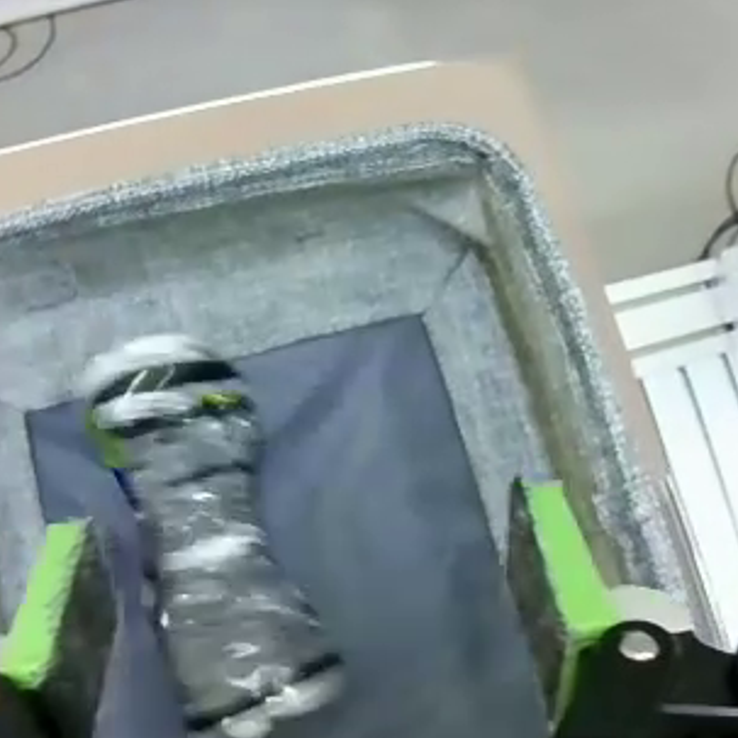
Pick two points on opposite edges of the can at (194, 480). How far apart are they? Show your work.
True span ≈ 13.2 cm
Opposite edges: (148, 337), (274, 723)
Apparent span = √((274 − 148)² + (723 − 337)²) = 406 px
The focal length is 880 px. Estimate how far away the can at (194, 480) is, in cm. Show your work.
Distance from the camera = focal length × true span / apparent span = 880 × 13.2 / 406 = 28.6 cm
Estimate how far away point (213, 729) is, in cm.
25.2
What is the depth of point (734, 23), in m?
1.433
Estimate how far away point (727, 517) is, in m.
0.452
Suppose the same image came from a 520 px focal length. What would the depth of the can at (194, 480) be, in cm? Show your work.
Distance from the camera = focal length × true span / apparent span = 520 × 13.2 / 406 = 16.9 cm
